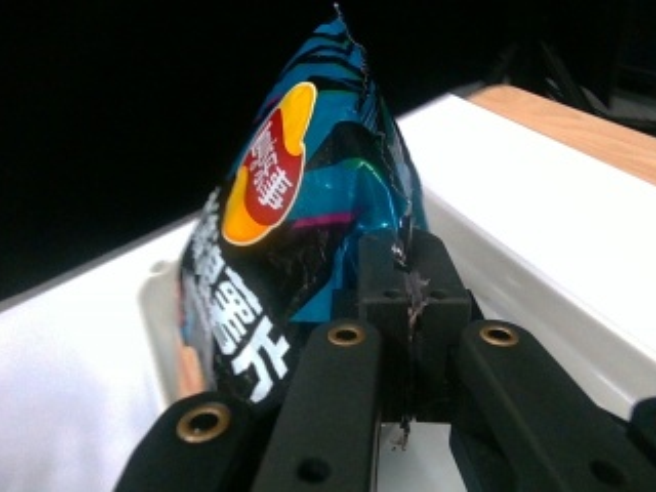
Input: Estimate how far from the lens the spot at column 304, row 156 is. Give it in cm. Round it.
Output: 14 cm
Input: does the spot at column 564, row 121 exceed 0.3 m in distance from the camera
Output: Yes
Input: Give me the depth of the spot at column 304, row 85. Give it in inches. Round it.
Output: 6 in
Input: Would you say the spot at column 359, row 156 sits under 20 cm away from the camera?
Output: Yes
